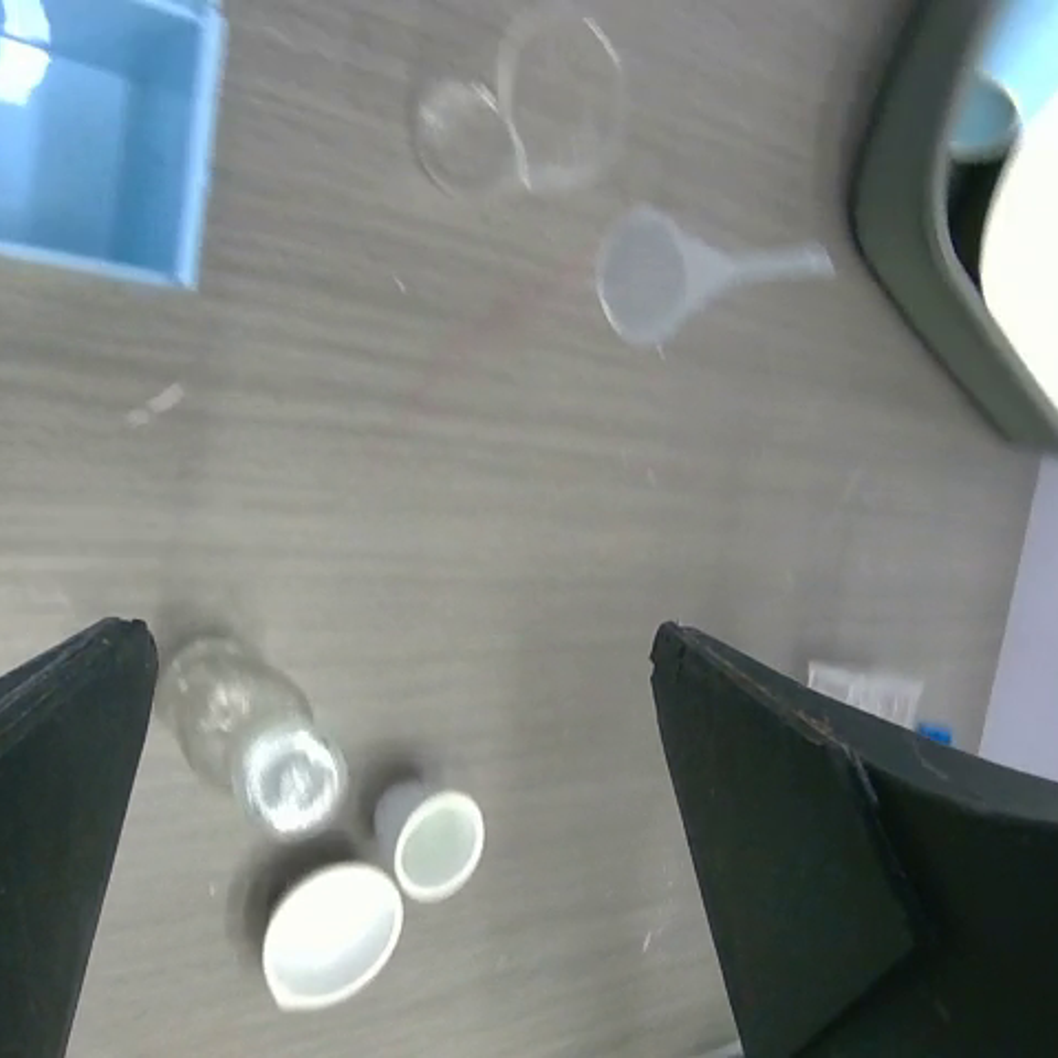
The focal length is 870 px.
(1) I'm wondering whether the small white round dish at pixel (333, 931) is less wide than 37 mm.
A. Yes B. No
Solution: B. No
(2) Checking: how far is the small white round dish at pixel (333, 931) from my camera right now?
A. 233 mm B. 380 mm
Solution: B. 380 mm
